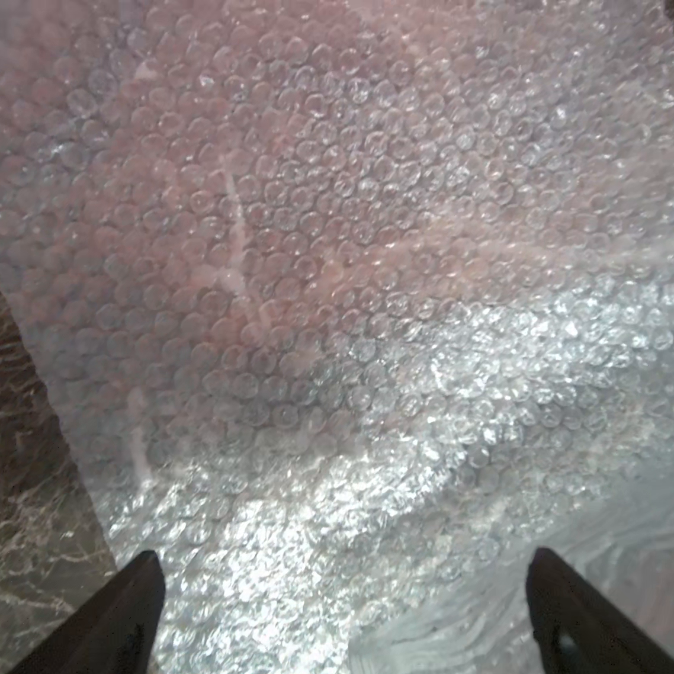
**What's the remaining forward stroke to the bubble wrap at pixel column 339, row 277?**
9.4 cm.

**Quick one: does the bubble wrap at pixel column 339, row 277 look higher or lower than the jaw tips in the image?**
Higher.

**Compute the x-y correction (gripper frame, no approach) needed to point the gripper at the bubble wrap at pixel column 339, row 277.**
Left 0.2 cm; up 3.8 cm.

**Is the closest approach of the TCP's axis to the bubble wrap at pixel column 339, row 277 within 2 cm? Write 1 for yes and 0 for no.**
0

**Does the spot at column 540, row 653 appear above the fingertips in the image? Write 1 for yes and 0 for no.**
0.

